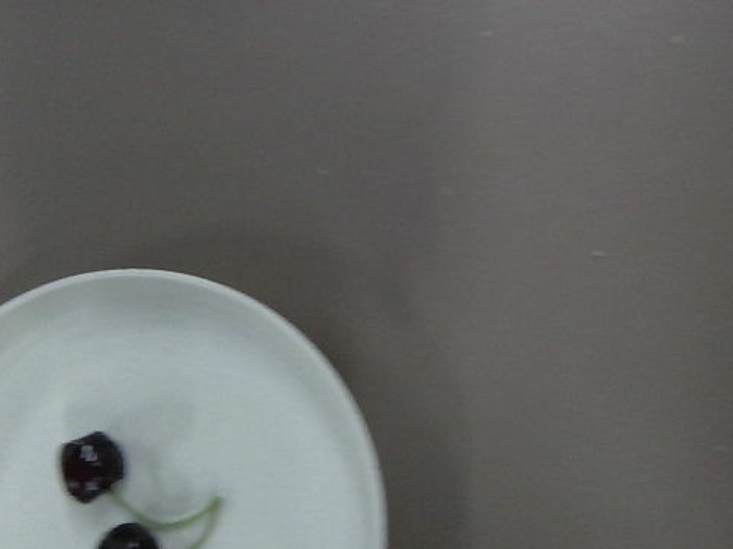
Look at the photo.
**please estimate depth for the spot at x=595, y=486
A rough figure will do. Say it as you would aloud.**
Two hundred ninety-two millimetres

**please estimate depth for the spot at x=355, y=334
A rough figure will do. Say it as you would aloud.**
Two hundred ninety-nine millimetres

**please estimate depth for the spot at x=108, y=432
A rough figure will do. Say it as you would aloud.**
Three hundred three millimetres

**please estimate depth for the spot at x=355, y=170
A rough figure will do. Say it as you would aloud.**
Two hundred ninety-nine millimetres

